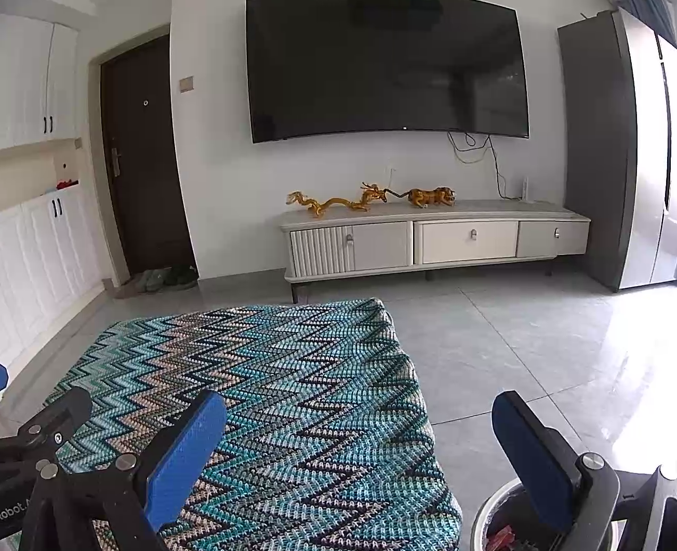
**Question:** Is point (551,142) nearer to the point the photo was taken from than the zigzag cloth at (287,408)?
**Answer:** No.

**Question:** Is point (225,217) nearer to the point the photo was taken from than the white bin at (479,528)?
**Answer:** No.

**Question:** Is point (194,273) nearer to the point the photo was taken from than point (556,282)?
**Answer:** No.

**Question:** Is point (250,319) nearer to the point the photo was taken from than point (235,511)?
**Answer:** No.

